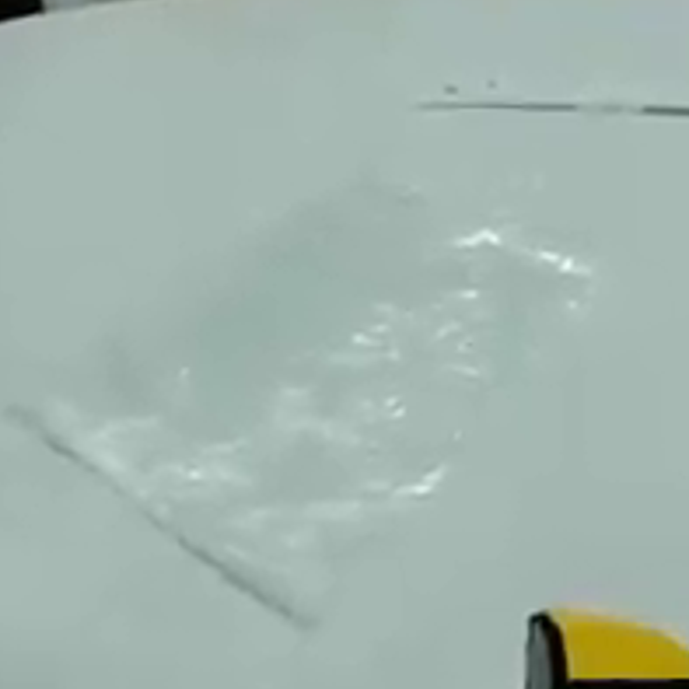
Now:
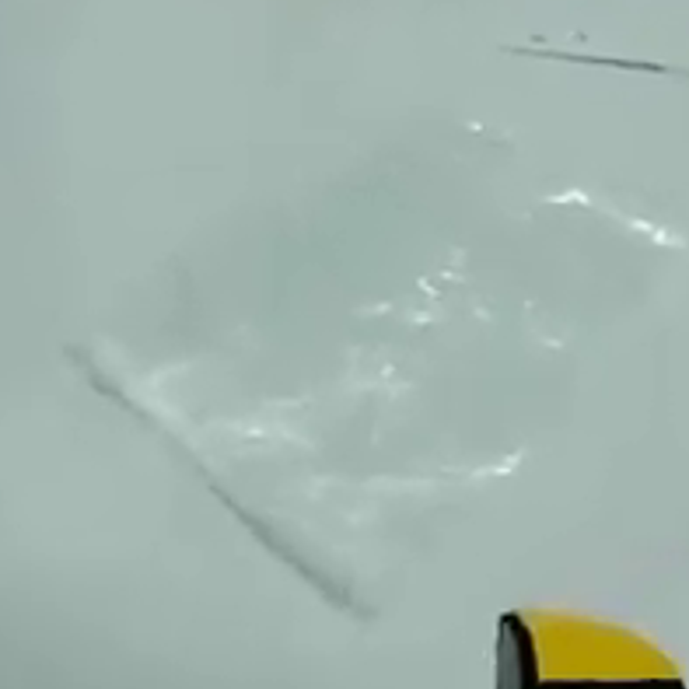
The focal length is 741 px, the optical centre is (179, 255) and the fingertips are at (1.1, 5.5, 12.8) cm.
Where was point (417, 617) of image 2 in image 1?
[358, 625]
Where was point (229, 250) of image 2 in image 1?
[165, 312]
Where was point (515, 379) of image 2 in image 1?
[439, 409]
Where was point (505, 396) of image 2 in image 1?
[430, 425]
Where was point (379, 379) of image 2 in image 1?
[311, 419]
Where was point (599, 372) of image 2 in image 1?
[520, 398]
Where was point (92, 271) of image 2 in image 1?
[38, 340]
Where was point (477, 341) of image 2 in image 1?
[401, 377]
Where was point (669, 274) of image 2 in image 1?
[588, 302]
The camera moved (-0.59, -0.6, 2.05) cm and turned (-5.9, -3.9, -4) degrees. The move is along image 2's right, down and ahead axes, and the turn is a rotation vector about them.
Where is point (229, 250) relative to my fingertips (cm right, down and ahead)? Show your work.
In image 1: (165, 312)
Lens distortion: small
Corrected for the turn = (165, 312) rotated by (5.9, 3.9, 4) degrees = (214, 236)
Disparity in x = 214 - 229 = -15 px
Pixels from centre = 214 - 179 = 35 px
Depth = (focal length * move right - pixels from centre * move ahead) / disparity = (741 * (-0.59) - 35 * 2.05) / (-15) = (-437.19 - 71.75) / (-15) = -508.94 / (-15) = 33.9 cm
Right of the camera = (x - centre x) * depth / focal length = (229 - 179) * 33.9 / 741 = 2.3 cm
Down from the camera = (y - centre y) * depth / focal length = (250 - 255) * 33.9 / 741 = -0.2 cm
Offset = (right, down, depth) - fingertips = (2.3, -0.2, 33.9) - (1.1, 5.5, 12.8) = (1.2, -5.7, 21.1) cm
If I closed now, would that point be between the fingertips? no
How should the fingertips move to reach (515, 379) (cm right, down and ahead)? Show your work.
In image 1: (439, 409)
Lens distortion: too large to triangulate
Depth ≈ 23.4 cm
Right of the camera ≈ 11.6 cm
Down from the camera ≈ 4.3 cm
Offset = (right, down, depth) - fingertips = (11.6, 4.3, 23.4) - (1.1, 5.5, 12.8) = (10.5, -1.2, 10.6) cm
If I closed now, would that point be between the fingertips? no
